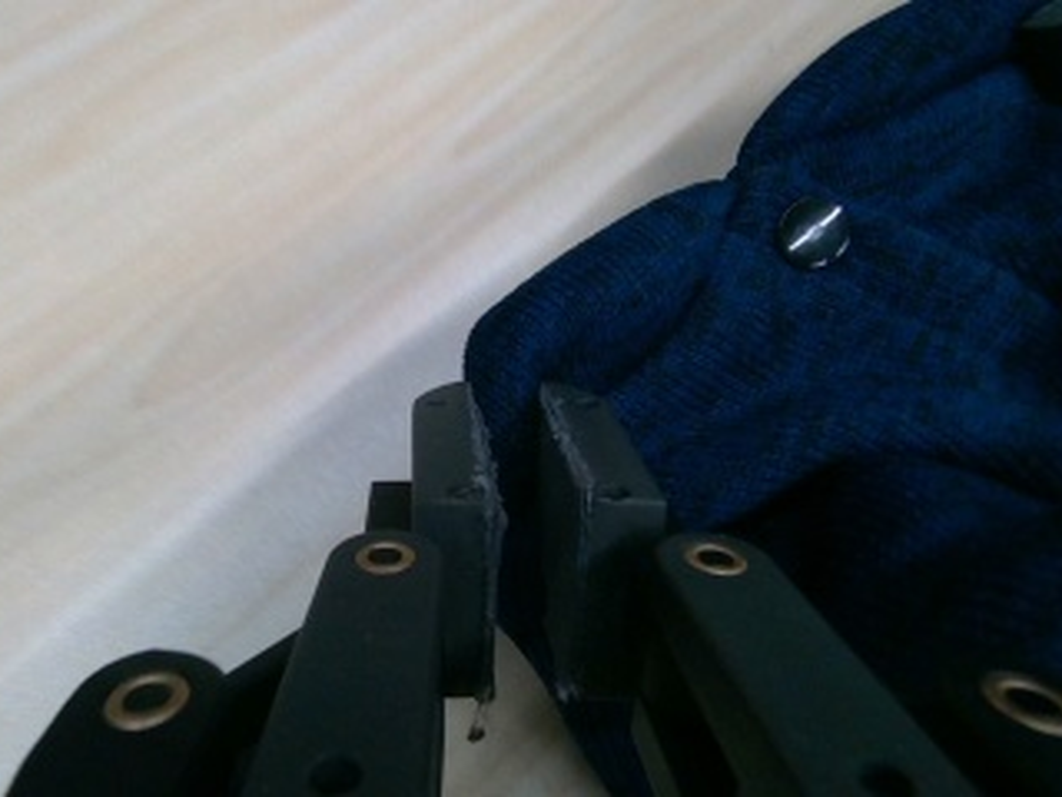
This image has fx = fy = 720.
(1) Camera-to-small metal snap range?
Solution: 4.5 inches
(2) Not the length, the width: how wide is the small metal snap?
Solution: 0.5 inches
